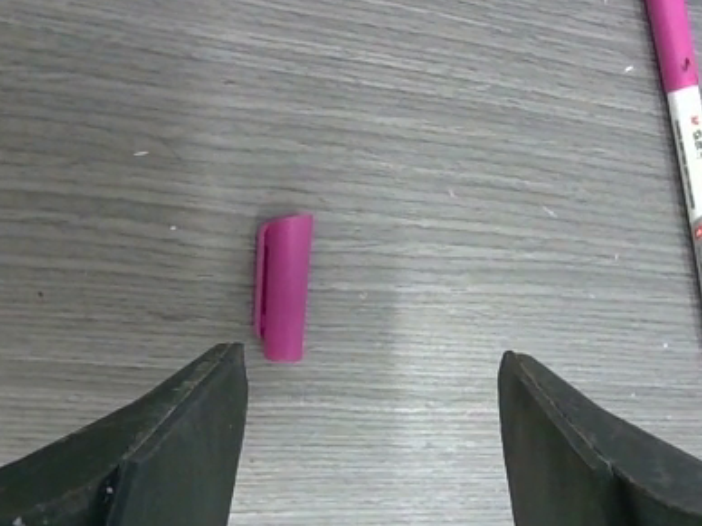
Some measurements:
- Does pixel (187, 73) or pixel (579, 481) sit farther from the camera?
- My answer is pixel (187, 73).
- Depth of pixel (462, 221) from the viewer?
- It's roughly 223 millimeters from the lens.
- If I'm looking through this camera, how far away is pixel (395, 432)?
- Roughly 219 millimeters from the viewpoint.
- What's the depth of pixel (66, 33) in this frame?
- It's roughly 192 millimeters from the lens.
